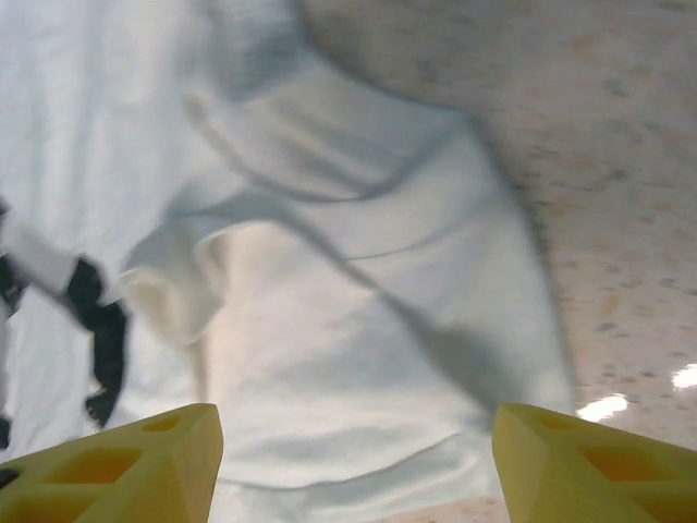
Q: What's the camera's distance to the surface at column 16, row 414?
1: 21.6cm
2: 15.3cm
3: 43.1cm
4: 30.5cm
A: 4: 30.5cm
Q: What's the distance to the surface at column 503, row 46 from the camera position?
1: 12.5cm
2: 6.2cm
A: 1: 12.5cm
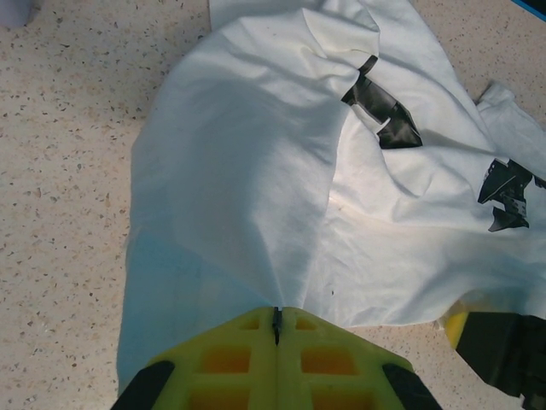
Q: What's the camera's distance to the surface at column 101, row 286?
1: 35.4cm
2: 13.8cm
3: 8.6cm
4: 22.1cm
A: 4: 22.1cm
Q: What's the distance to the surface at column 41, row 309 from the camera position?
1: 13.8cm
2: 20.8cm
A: 2: 20.8cm
